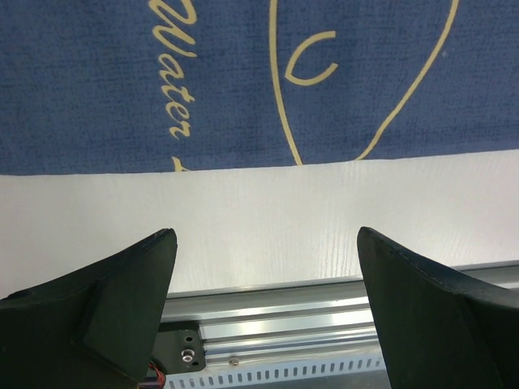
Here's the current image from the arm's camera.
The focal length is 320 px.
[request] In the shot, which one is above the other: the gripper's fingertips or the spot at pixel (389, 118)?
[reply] The spot at pixel (389, 118)
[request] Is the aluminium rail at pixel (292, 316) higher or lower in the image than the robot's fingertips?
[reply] Lower
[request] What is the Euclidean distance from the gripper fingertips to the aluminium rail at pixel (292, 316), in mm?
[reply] About 203 millimeters
